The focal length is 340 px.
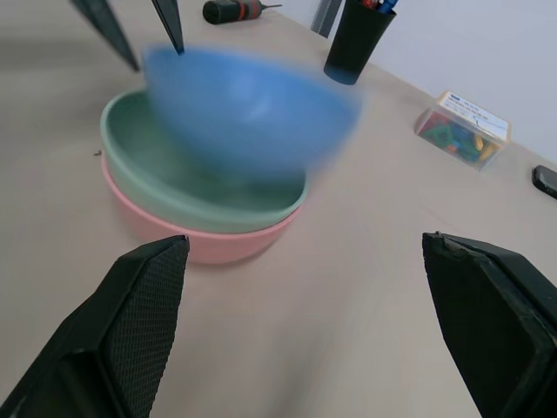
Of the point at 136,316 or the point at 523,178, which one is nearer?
the point at 136,316

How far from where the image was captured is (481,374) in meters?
0.070

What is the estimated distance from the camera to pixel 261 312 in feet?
0.758

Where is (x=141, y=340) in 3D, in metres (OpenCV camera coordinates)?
(-0.026, 0.026, 0.068)

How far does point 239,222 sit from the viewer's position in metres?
0.186

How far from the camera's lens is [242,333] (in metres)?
0.216

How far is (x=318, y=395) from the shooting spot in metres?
0.203

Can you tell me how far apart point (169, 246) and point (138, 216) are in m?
0.110

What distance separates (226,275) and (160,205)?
0.085 m

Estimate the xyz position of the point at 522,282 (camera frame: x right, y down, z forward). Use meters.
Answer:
(0.048, 0.014, 0.065)

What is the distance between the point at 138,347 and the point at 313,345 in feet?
0.586

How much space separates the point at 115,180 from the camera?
187 mm

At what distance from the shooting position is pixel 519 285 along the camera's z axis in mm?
65

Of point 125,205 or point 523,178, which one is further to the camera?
point 523,178

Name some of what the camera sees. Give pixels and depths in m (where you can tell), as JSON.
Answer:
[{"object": "pink bowl", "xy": [209, 239], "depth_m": 0.189}, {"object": "green bowl", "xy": [174, 187]}]

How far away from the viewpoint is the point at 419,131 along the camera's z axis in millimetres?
524

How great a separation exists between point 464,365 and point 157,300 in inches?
2.77

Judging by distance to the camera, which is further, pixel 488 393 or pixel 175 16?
pixel 175 16
